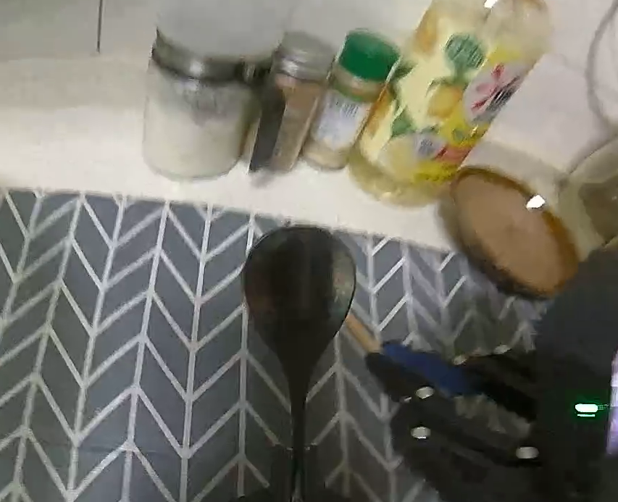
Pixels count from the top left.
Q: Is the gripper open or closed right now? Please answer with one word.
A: Closed
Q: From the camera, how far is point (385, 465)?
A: roughly 21.8 cm
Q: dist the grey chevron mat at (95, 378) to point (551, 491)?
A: roughly 21.2 cm
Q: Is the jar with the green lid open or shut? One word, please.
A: Shut
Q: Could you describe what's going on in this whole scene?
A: A dark ladle or large spoon is held over a grey surface with a white chevron pattern. Behind it, a glass jar of white contents, two seasoning jars and a yellow-labelled bottle stand along a pale ledge, with a round brown dish nearby. On the right there is a black mechanical device with a small green light.
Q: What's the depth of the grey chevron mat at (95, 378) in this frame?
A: roughly 19.9 cm
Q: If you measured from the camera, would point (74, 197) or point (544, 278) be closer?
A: point (74, 197)
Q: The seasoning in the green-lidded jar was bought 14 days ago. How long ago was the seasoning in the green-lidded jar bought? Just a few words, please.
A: 14 days ago
